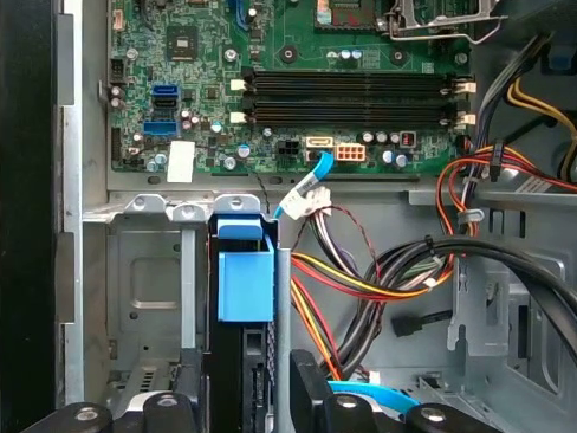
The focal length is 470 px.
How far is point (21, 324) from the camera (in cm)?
15.7
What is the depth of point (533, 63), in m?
0.30
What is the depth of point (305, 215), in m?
0.32
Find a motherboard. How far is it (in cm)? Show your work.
Pixel: (286, 31)
Endpoints: (110, 36), (471, 36)
Apparent span = 471 - 110 = 361 px
True span ≈ 23.5 cm
Distance = focal length · true span / apparent span = 470 · 23.5 / 361 = 30.6 cm
